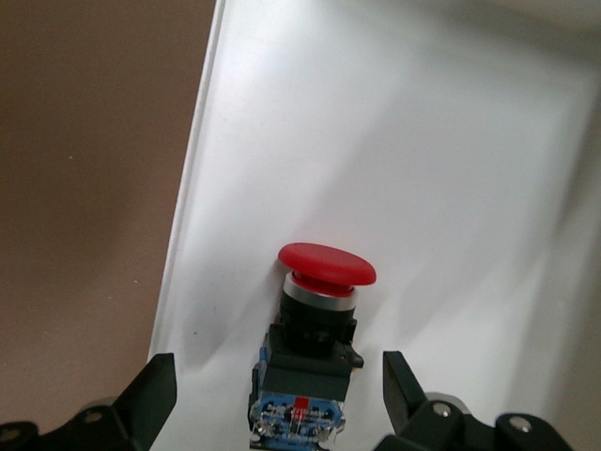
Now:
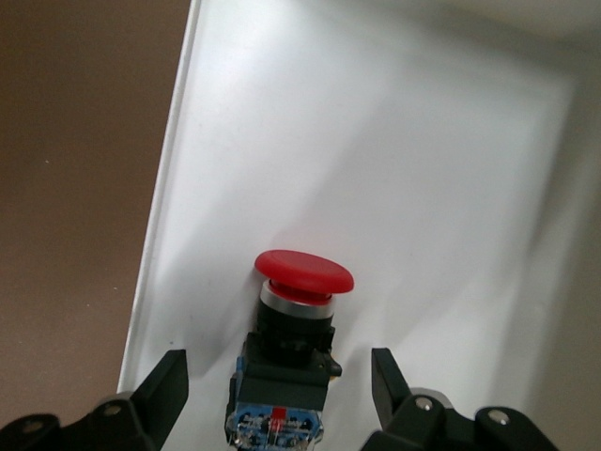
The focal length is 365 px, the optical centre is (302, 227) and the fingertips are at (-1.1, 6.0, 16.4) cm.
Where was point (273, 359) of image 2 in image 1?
[296, 350]
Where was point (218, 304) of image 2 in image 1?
[241, 296]
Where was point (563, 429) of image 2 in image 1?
[587, 427]
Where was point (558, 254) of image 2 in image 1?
[580, 250]
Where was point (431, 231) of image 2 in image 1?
[453, 226]
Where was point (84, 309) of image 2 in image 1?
[105, 302]
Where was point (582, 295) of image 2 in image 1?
out of view
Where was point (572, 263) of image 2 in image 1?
[597, 259]
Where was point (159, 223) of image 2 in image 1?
[184, 215]
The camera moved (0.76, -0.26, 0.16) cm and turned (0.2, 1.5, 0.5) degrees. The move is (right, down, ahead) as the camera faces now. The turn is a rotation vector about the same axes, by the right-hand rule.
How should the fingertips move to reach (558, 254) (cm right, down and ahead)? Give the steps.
Match in image 1: (580, 250)
Lens distortion: small
Without the rotation = (580, 250) rotated by (-0.2, -1.5, -0.5) degrees = (565, 248)
Parallax in x = 565 - 558 = 7 px, too small to triangulate
Depth by eye ~ 17.4 cm
Right of the camera ~ 12.4 cm
Down from the camera ~ 1.3 cm
From the fingertips = (right, down, depth) - fingertips = (12.4, 1.3, 17.4) - (-1.1, 6.0, 16.4) = (13.5, -4.7, 1.0) cm
If I closed now, would that point be between the fingertips? no
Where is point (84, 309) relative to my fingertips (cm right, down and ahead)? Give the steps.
Match in image 1: (105, 302)
Lens distortion: small
Without the rotation = (105, 302) rotated by (-0.2, -1.5, -0.5) degrees = (93, 306)
Parallax in x = 93 - 84 = 9 px, too small to triangulate
Depth by eye ~ 29.3 cm
Right of the camera ~ -17.7 cm
Down from the camera ~ 6.7 cm
From the fingertips = (right, down, depth) - fingertips = (-17.7, 6.7, 29.3) - (-1.1, 6.0, 16.4) = (-16.6, 0.7, 12.9) cm
If I closed now, would that point be between the fingertips? no
